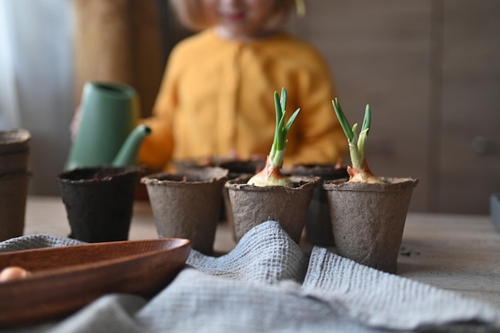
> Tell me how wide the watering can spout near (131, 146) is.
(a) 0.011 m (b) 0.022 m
(b)
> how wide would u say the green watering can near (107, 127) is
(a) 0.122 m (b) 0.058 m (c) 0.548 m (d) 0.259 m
(a)
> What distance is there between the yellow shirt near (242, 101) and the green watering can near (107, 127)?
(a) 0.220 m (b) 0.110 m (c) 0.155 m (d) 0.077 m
(a)
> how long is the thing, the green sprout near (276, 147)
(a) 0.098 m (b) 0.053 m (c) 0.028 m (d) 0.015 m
(a)
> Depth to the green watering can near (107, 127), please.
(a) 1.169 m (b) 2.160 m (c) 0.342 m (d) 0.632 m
(a)
